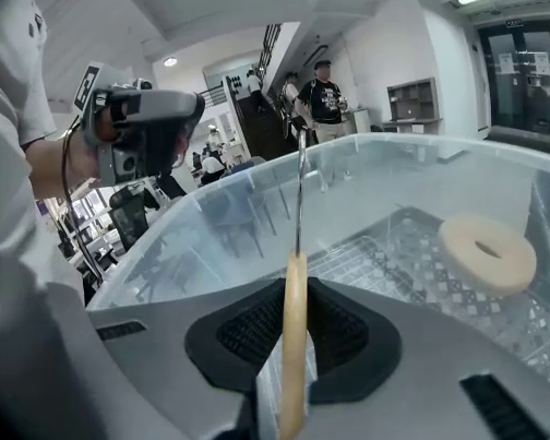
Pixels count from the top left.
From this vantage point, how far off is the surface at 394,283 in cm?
29.9 cm
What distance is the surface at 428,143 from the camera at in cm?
16.2 cm
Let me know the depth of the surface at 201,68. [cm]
539.7 cm
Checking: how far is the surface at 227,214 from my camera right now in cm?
37.7 cm
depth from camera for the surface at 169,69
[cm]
444.3 cm
